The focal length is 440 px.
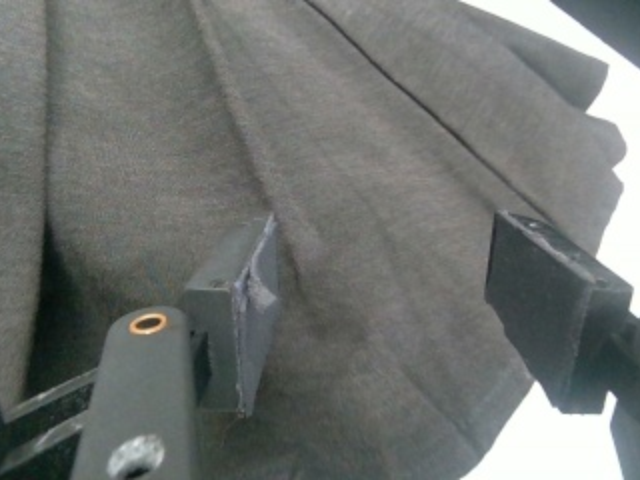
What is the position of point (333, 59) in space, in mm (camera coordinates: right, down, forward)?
(7, -97, 233)

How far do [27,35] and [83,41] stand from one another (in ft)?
0.071

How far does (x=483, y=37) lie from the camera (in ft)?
0.858

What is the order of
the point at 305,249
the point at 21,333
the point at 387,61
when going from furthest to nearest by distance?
the point at 387,61 > the point at 305,249 > the point at 21,333

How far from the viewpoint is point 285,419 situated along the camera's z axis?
0.145m

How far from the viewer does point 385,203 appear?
199 mm

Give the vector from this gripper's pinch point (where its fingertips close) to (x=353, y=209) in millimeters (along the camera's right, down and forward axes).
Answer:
(0, -16, 80)

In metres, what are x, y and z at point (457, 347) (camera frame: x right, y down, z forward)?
(0.058, 0.045, 0.180)

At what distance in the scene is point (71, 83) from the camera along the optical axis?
18.6 centimetres

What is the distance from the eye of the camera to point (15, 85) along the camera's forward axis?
0.174m

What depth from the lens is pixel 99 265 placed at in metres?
0.152

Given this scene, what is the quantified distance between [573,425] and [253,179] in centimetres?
18.7

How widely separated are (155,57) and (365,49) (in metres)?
0.112

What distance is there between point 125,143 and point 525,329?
163mm

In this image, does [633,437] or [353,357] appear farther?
[353,357]

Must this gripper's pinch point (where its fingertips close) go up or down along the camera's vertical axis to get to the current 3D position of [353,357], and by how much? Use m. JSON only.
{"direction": "down", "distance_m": 0.042}

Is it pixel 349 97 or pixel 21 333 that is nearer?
pixel 21 333

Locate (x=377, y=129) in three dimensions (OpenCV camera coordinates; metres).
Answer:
(0.029, -0.057, 0.220)

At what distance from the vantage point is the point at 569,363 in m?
0.072

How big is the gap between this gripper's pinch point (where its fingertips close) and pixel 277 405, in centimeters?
7.0

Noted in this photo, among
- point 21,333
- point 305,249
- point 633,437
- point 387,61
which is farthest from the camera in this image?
point 387,61

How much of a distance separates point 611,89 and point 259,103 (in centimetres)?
31.7

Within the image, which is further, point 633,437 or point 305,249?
point 305,249

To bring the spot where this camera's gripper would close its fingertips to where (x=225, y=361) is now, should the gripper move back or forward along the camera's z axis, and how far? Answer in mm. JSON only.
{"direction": "back", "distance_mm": 36}

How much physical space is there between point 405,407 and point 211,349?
107 mm

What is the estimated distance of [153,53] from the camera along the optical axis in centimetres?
20.3

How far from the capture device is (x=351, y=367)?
0.524 feet
